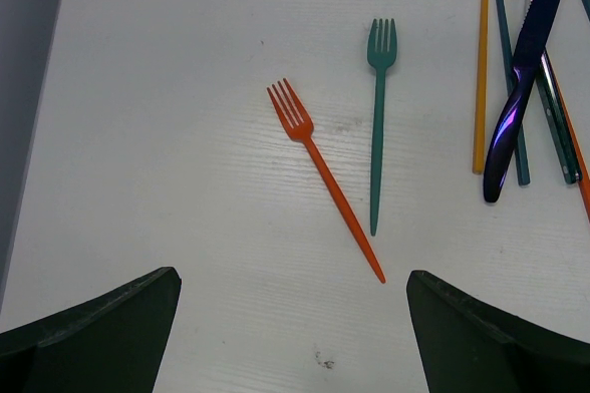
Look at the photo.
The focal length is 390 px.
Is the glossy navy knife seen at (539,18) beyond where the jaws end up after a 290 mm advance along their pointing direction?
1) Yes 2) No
2
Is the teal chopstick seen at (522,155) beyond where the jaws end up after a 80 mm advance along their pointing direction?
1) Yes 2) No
1
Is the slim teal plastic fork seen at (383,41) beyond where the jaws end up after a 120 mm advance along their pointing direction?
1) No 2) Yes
2
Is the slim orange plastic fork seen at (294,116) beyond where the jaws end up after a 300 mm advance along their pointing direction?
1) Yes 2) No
2
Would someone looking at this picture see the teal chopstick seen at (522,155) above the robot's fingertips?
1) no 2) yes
2
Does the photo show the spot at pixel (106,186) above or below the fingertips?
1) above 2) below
1
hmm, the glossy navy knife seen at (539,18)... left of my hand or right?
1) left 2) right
2
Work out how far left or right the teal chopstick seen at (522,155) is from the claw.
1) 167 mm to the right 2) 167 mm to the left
1
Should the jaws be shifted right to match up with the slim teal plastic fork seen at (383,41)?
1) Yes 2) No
1
